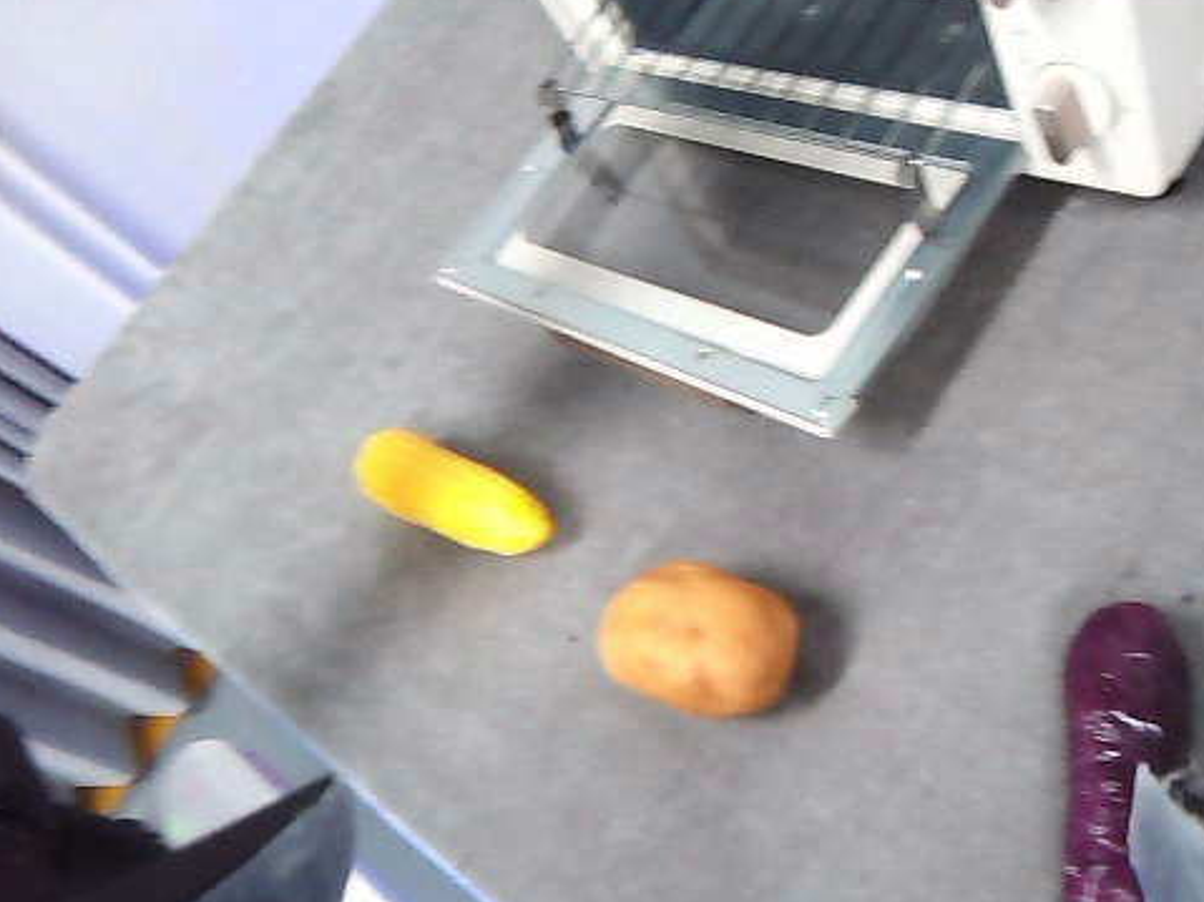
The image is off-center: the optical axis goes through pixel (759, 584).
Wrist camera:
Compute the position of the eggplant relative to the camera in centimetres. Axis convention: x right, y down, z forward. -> [12.8, 3.2, 39.5]
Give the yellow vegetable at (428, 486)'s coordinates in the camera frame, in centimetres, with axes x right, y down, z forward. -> [-17.0, -5.0, 58.2]
